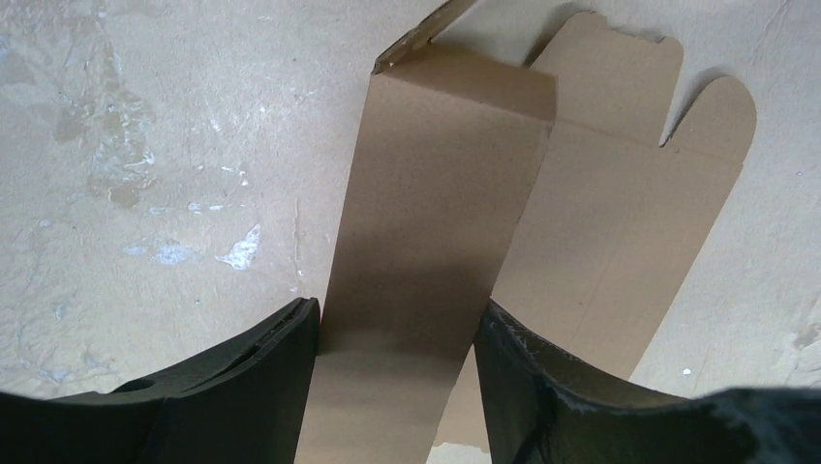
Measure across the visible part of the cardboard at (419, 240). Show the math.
Physical span ≈ 4.9 cm
Opposite edges: (341, 223), (504, 259)
Span in pixels = √((504 - 341)² + (259 - 223)²) = 167 px
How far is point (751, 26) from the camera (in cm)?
19.7
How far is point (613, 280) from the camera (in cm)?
24.6
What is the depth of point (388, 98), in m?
0.108
